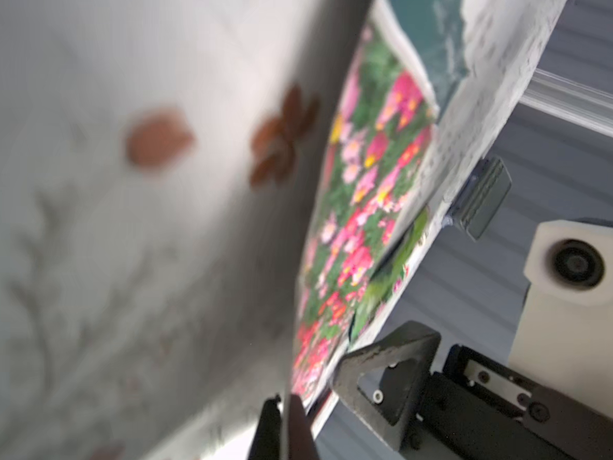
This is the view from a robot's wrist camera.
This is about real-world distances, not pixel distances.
Tell me the distance between the spot at pixel (58, 405) and the spot at pixel (589, 389). -> 199 mm
How far does the spot at pixel (577, 429) sit from the spot at pixel (459, 325)? -> 528 mm
quick q: the spot at pixel (577, 429) under 380 mm from the cam? -> Yes
From the camera's point of view, which is nearer: the spot at pixel (459, 325) or the spot at pixel (230, 293)? -> The spot at pixel (230, 293)
How far off is the spot at pixel (58, 405) from whoever took this picture? -> 41 mm
What's the 3D distance the spot at pixel (150, 450) to the spot at pixel (550, 3)? -> 332 mm
